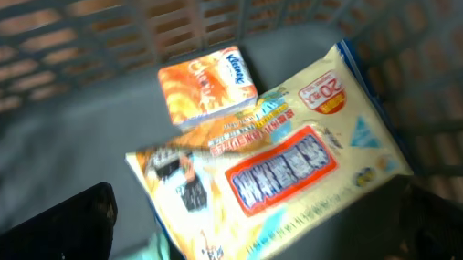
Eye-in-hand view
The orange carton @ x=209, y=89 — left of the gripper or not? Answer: yes
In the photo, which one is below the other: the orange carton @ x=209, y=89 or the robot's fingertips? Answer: the robot's fingertips
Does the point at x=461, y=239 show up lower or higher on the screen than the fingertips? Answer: lower
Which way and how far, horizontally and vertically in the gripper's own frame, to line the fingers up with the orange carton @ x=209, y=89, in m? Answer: left: 0.037, down: 0.031
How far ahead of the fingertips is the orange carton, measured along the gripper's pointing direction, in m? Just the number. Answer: 0.151
